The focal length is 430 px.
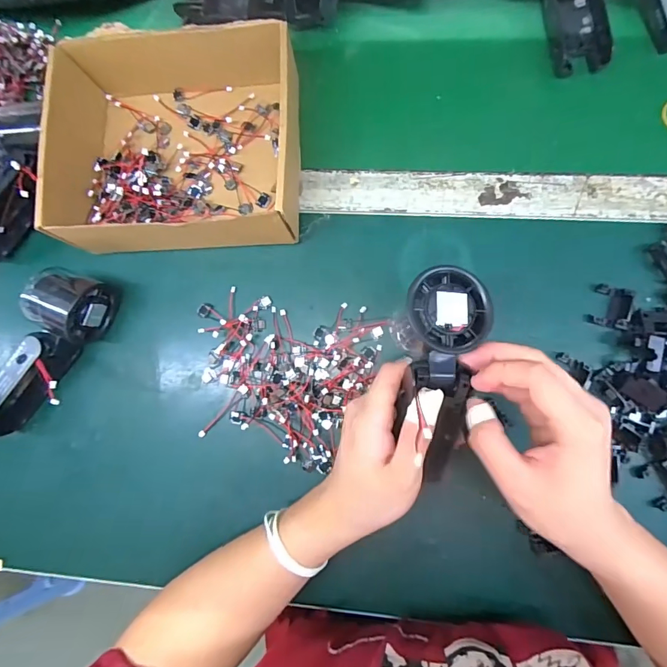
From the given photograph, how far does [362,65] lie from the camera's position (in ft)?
1.369

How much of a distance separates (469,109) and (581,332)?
0.783 feet

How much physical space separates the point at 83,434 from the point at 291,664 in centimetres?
27.2

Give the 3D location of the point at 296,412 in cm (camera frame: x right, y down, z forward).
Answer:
(-3.3, 7.1, 39.0)

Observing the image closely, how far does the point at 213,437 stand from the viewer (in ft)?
1.324

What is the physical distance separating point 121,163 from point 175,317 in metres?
0.158

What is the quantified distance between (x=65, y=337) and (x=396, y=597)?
36.4cm

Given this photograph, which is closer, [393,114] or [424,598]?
[424,598]

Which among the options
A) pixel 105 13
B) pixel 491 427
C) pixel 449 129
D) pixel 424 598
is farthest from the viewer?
pixel 105 13

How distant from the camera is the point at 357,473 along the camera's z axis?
291mm

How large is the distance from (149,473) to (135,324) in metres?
0.143

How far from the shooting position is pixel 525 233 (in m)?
0.385

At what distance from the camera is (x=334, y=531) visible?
30.7cm

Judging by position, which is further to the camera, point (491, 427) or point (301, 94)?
point (301, 94)

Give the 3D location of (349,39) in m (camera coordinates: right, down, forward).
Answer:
(0.016, -0.293, 0.416)

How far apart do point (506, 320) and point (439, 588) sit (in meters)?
0.239

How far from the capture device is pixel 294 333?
397 mm

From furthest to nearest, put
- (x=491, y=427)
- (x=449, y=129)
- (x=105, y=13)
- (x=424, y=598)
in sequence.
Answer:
1. (x=105, y=13)
2. (x=449, y=129)
3. (x=424, y=598)
4. (x=491, y=427)

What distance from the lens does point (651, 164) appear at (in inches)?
14.66

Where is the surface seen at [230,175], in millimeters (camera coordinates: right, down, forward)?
(-98, -152, 406)

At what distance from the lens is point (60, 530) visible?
16.73 inches

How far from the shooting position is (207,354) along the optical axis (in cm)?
40.5

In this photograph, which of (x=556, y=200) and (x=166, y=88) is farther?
(x=166, y=88)
